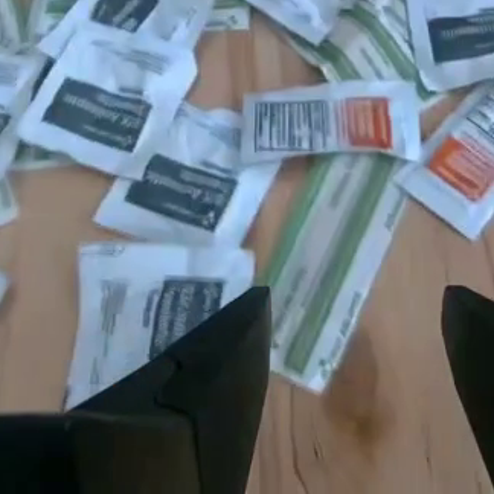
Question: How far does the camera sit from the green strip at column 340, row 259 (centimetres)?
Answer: The green strip at column 340, row 259 is at a depth of 15.6 centimetres.

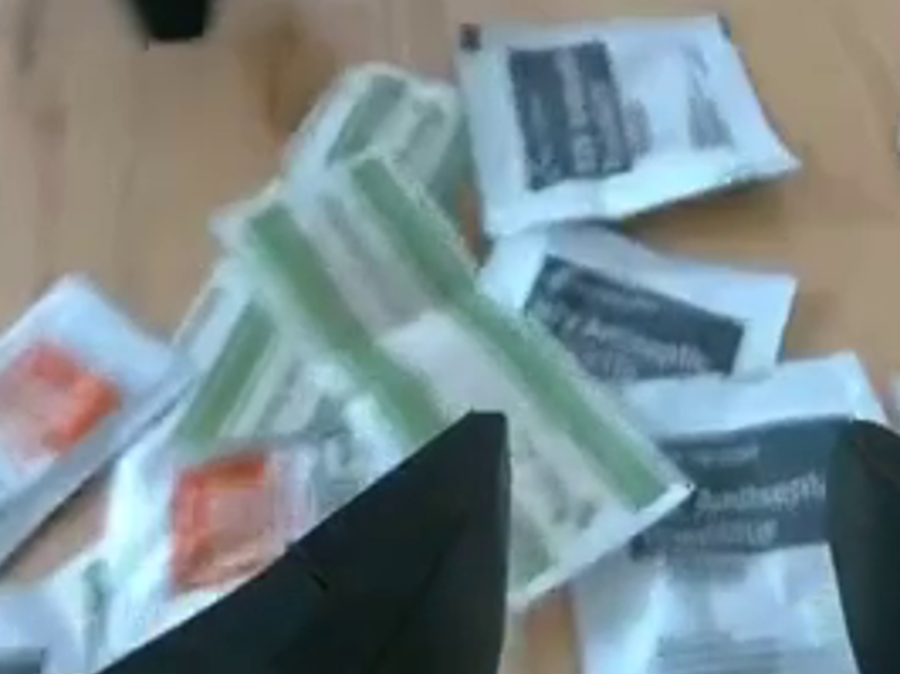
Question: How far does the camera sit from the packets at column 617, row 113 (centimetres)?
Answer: The packets at column 617, row 113 is at a depth of 21.0 centimetres.

